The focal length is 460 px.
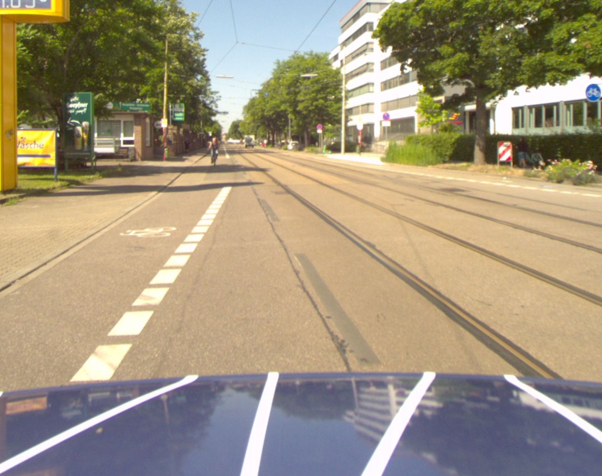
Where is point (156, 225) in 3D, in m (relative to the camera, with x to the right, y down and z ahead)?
(-2.96, -0.30, 9.38)

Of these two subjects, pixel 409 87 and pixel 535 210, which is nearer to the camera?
pixel 535 210

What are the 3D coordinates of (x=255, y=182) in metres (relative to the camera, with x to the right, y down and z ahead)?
(-1.79, -2.14, 17.39)

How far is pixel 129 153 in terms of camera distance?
30.1m

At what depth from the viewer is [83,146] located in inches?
683

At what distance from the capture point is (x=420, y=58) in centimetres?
2239

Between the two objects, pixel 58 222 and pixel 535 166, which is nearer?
pixel 58 222

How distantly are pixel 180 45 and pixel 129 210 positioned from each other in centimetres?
4683

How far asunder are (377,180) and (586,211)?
27.0 feet

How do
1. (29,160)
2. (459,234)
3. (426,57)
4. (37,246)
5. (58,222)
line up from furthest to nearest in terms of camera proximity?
(426,57)
(29,160)
(58,222)
(459,234)
(37,246)

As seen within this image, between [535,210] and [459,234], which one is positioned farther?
[535,210]

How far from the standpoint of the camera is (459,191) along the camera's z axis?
48.4 feet

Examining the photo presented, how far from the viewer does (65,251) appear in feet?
24.1

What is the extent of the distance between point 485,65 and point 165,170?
16.4 m

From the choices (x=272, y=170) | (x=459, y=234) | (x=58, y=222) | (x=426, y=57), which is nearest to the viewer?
(x=459, y=234)

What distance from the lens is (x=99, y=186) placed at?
15.7 m

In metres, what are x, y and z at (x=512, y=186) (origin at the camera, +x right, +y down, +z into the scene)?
(7.04, -1.82, 15.93)

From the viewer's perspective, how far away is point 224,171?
2340 cm

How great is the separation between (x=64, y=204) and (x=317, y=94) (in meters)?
43.9

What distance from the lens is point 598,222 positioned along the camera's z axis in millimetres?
9330

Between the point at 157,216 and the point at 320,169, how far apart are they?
15.2 metres

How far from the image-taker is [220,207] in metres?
11.5

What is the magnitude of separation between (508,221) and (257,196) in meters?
6.72
